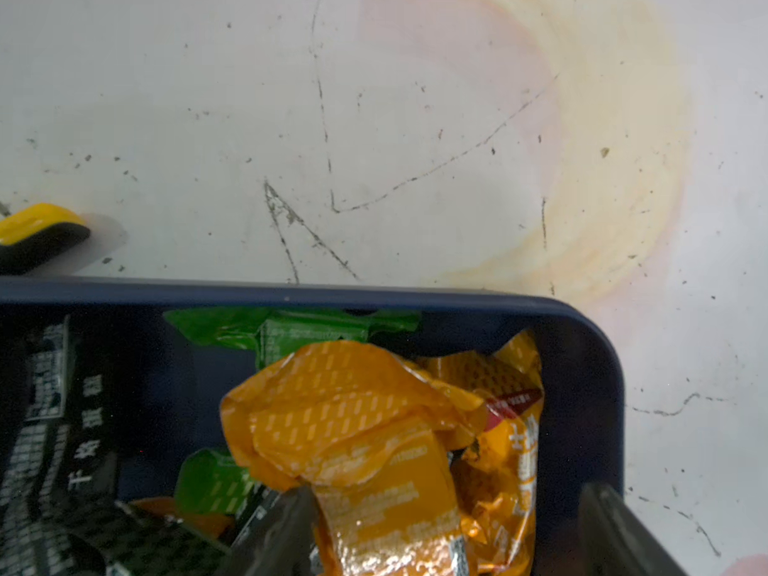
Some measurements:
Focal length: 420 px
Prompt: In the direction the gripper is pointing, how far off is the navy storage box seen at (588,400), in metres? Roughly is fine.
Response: 0.03 m

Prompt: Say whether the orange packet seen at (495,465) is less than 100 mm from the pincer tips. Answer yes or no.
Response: yes

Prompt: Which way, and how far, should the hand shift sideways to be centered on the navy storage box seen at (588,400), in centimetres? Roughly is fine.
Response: 4 cm right

